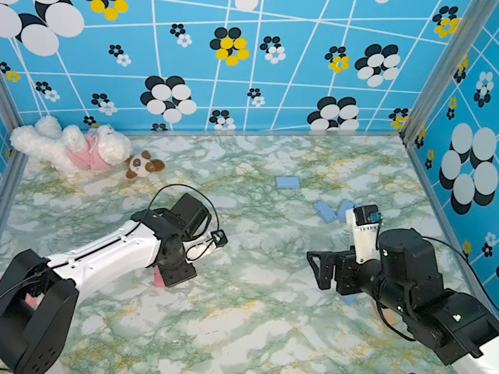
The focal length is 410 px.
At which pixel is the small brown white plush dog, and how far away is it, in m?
(141, 165), 1.112 m
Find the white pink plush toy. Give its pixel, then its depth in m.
(71, 151), 1.036 m
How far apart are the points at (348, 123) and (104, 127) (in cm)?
73.1
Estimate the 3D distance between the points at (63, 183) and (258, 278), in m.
0.576
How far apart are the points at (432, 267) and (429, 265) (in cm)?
0.7
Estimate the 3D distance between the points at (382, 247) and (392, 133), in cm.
79.3
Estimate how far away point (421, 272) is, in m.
0.546
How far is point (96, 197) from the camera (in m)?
1.086
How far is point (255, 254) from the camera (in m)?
0.977
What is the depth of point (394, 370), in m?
0.811
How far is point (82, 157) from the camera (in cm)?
105.0
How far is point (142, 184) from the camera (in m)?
1.114
